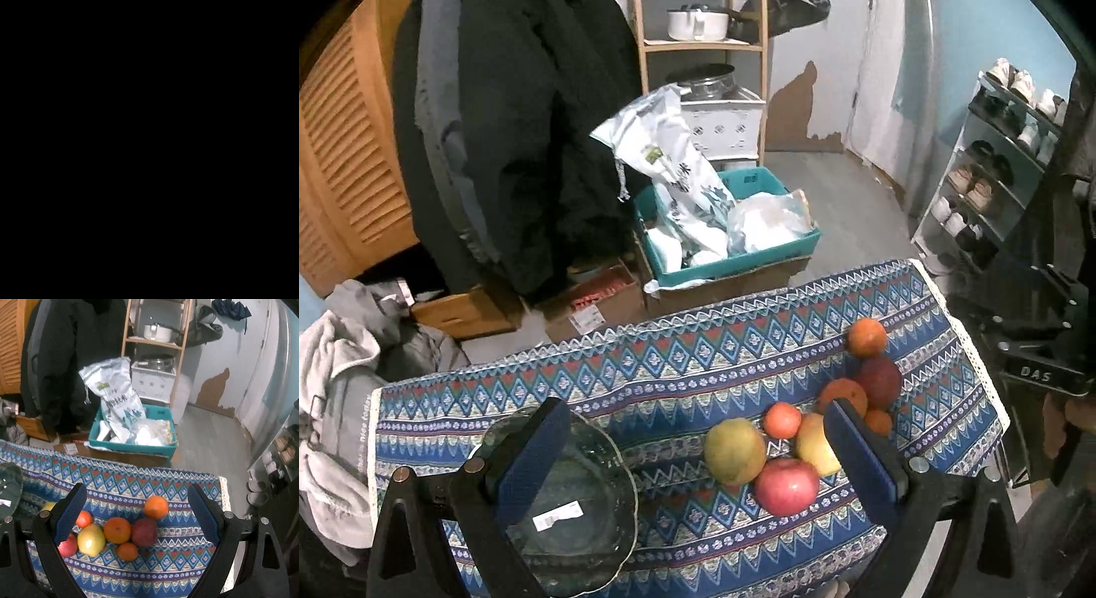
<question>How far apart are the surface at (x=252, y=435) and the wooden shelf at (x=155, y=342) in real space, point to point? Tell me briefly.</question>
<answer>About 146.2 centimeters.</answer>
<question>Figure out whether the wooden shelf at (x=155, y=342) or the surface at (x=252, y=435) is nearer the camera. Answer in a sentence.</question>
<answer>The wooden shelf at (x=155, y=342) is closer.</answer>
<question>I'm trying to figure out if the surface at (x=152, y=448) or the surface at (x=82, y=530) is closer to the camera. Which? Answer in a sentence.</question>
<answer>The surface at (x=82, y=530) is the nearer one.</answer>
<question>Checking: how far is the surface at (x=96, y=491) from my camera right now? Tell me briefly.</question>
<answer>37.1 centimeters.</answer>
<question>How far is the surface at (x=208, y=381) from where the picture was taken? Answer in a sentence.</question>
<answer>It's about 134.8 centimeters away.</answer>
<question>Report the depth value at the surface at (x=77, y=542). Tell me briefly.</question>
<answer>Estimated at 23.8 centimeters.</answer>
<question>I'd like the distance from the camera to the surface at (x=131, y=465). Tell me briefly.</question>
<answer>Somewhere near 44.4 centimeters.</answer>
